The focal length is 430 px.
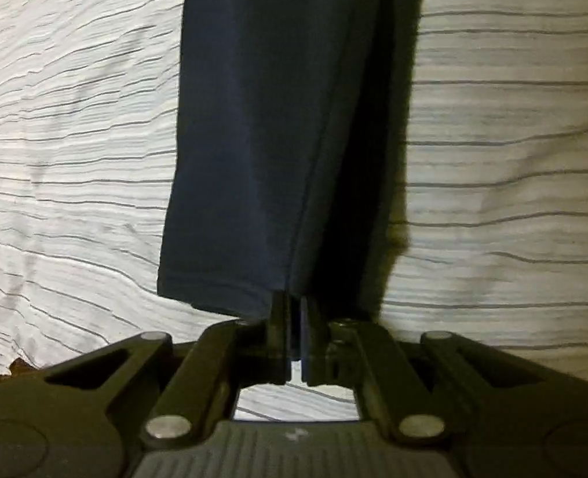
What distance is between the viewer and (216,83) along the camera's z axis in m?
0.24

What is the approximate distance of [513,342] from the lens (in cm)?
18.3

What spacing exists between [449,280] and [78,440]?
18.1cm

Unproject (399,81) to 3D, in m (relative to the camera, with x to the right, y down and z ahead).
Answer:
(0.055, -0.082, 0.211)

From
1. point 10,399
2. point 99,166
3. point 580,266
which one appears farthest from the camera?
point 99,166

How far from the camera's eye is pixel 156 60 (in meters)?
0.33

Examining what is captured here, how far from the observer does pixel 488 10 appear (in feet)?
0.61

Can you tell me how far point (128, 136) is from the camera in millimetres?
340

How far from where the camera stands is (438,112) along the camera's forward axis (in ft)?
0.66

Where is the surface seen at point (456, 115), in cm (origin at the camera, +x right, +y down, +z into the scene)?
(8.1, -6.1, 19.7)

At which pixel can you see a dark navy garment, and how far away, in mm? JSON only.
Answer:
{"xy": [282, 61], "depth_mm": 223}

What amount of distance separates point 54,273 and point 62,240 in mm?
35

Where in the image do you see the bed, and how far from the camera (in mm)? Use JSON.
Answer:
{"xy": [44, 119], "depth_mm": 429}

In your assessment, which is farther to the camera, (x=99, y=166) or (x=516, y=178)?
(x=99, y=166)

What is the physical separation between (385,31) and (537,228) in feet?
0.42

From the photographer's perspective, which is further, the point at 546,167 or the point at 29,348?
the point at 29,348

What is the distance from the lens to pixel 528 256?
0.597ft

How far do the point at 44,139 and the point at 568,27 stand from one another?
0.50 meters

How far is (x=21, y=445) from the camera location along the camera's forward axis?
2.11 inches
